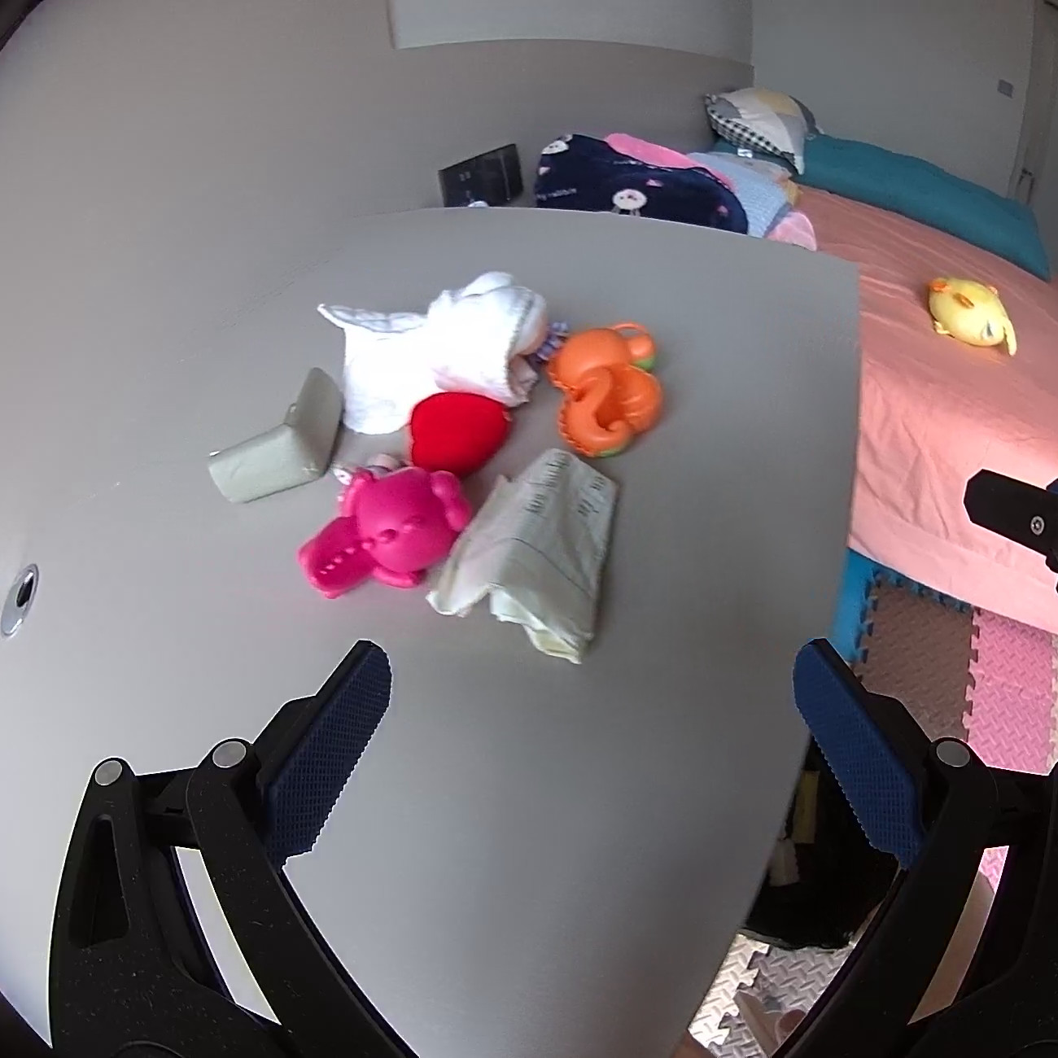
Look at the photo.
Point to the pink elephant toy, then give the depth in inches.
x=385, y=530, 6.2 in
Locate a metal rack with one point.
I don't see any metal rack in this image.
